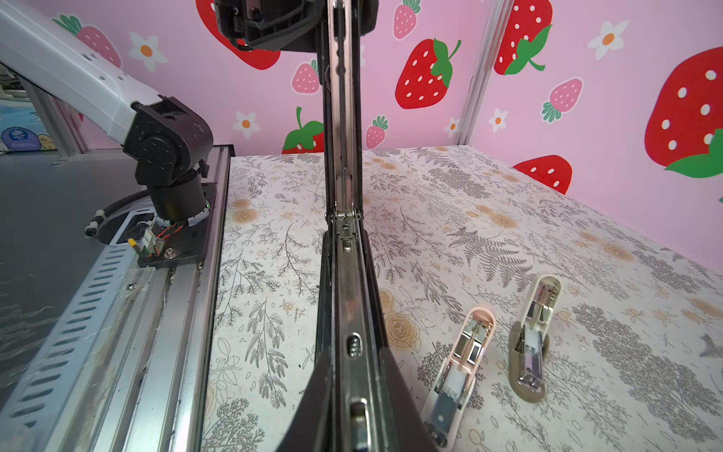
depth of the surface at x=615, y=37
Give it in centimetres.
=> 50.0 cm.
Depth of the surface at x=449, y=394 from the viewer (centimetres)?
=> 20.6 cm.
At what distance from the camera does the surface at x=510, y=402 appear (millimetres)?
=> 221 mm.
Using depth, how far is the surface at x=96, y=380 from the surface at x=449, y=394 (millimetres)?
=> 290 mm.
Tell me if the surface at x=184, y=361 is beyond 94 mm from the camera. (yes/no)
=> Yes.
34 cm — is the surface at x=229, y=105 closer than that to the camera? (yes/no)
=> No.
